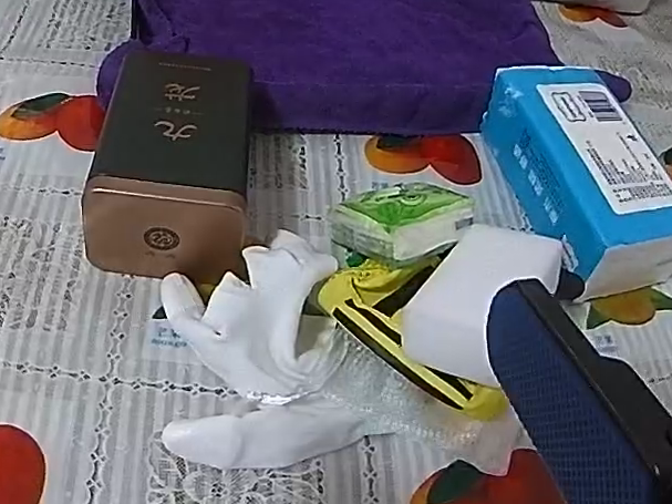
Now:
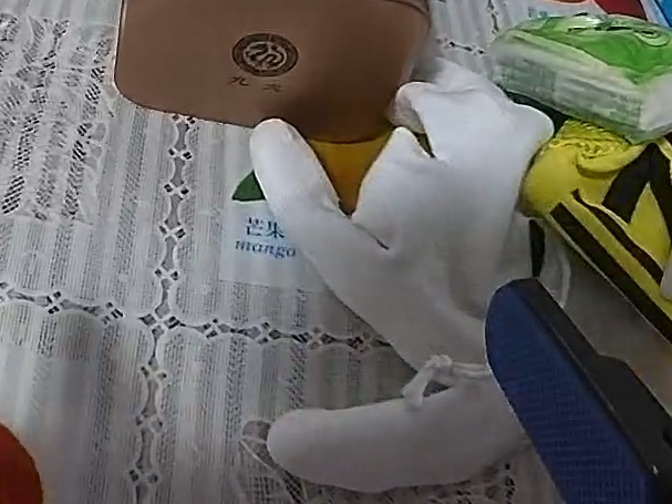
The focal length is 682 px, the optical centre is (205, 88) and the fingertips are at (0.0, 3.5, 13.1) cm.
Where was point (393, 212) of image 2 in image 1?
[222, 317]
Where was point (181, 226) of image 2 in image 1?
[122, 332]
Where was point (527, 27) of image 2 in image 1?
[351, 200]
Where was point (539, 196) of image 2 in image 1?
[325, 304]
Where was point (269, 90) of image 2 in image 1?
[168, 257]
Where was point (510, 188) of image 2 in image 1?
[297, 301]
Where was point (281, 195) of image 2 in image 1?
[172, 312]
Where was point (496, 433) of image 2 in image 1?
[295, 439]
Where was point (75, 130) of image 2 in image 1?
[66, 284]
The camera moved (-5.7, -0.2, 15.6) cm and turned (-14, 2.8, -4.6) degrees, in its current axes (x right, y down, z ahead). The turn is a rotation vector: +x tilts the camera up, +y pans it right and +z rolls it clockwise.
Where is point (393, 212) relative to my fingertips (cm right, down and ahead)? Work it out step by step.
Same point in image 1: (222, 317)
Lens distortion: small
Corrected for the turn = (222, 317) rotated by (14, -2.8, 4.6) degrees = (177, 142)
Shift in x = 177 - 393 = -216 px
Pixels from centre = 177 - 205 = -28 px
Depth = (focal length · move right - pixels from centre · move ahead) / shift = (682 · (-5.7) - (-28) · 15.6) / (-216) = (-3887.4 - (-436.8)) / (-216) = -3450.6 / (-216) = 16.0 cm
Right of the camera ≈ 4.6 cm
Down from the camera ≈ 3.0 cm
From the fingertips = (right, down, depth) - fingertips = (4.6, 3.0, 16.0) - (0.0, 3.5, 13.1) = (4.6, -0.5, 2.9) cm
Would closing now pinch that exact spot? no
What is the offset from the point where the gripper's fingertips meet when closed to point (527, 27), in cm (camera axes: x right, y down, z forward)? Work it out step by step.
Same point in image 1: (351, 200)
Lens distortion: too large to triangulate
Depth ≈ 22.5 cm
Right of the camera ≈ 11.6 cm
Down from the camera ≈ -2.2 cm
From the fingertips = (right, down, depth) - fingertips = (11.6, -2.2, 22.5) - (0.0, 3.5, 13.1) = (11.6, -5.7, 9.4) cm
Would closing now pinch that exact spot? no
